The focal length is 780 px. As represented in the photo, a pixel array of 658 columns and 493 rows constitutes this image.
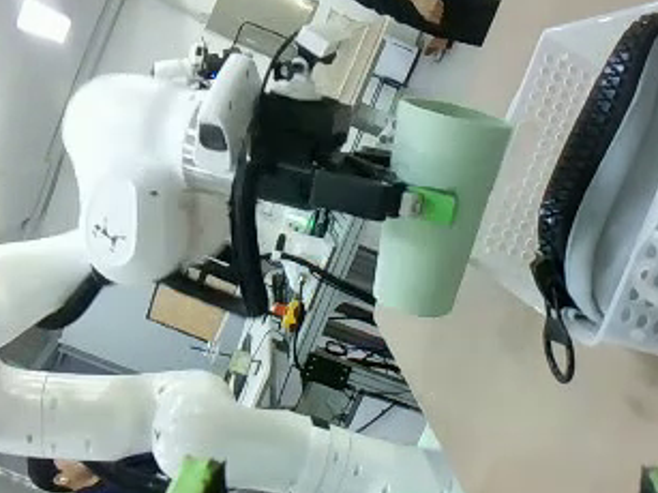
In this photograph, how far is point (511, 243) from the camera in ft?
2.169

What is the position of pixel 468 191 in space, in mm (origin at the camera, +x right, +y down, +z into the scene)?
(101, -40, 554)

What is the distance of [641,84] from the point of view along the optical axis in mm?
405

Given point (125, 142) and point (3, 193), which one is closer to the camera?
point (125, 142)

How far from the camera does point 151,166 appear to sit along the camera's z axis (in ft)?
1.999

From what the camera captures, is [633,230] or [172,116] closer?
[633,230]

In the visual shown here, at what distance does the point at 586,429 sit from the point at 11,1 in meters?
4.150

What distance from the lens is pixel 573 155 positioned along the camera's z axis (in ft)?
1.369

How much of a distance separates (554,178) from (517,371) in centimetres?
24.3

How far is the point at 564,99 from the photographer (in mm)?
644

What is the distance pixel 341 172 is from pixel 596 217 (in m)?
0.210

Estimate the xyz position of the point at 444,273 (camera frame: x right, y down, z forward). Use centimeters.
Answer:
(8.8, 2.0, 58.4)

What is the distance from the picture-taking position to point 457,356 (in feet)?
2.470

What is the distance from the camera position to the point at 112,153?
24.22 inches

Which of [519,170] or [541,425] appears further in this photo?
[519,170]

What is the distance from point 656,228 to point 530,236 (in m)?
0.272

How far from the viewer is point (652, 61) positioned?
0.402m
